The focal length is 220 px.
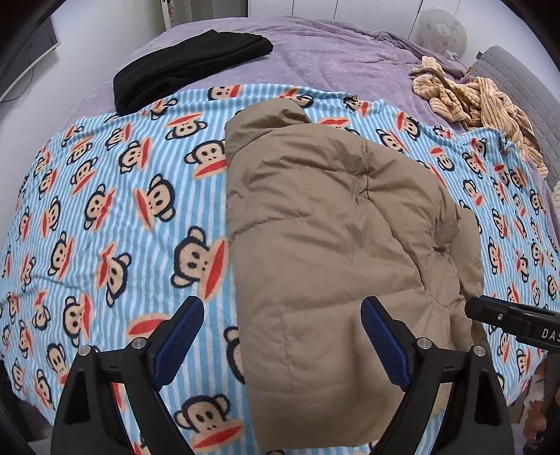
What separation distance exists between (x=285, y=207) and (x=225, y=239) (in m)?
0.118

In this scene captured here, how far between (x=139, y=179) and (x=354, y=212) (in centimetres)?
30.6

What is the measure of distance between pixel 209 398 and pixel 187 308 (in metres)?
0.174

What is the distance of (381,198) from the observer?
175mm

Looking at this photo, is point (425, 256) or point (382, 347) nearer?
point (382, 347)

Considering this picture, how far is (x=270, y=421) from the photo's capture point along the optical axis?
118mm

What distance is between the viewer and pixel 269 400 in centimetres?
12.4

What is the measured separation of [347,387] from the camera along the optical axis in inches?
4.50

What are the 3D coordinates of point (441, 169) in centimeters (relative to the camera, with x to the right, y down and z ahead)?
(35.6, -15.5, 36.7)

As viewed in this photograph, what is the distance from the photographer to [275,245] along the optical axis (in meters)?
0.157

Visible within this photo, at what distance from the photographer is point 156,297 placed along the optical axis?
0.217 meters

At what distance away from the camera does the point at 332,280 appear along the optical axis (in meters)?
0.143

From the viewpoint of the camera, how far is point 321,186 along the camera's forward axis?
17.2cm

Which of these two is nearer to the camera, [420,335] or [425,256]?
[420,335]

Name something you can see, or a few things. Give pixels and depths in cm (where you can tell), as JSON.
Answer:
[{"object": "black folded garment", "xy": [189, 67], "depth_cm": 36.3}, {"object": "grey headboard", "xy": [525, 88]}, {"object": "blue striped monkey-print blanket", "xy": [105, 210], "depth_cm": 24.9}, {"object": "tan puffy jacket", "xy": [333, 252], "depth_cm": 15.1}, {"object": "purple bedspread", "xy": [333, 53]}]

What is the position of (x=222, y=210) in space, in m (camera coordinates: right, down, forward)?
(-0.075, -0.036, 0.267)

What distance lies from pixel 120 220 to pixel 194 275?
0.488 ft

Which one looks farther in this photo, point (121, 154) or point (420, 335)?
point (121, 154)
